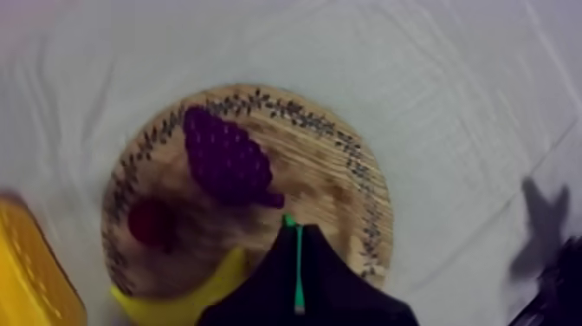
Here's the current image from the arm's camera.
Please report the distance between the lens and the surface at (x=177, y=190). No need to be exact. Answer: 349 millimeters
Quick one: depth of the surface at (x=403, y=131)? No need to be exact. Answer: 383 millimeters
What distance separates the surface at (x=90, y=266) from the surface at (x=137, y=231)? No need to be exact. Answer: 103 millimeters
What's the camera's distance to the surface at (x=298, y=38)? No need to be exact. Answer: 385 millimeters
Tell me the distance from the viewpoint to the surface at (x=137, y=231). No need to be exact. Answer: 302 millimeters
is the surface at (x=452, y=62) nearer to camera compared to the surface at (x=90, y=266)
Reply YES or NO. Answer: NO
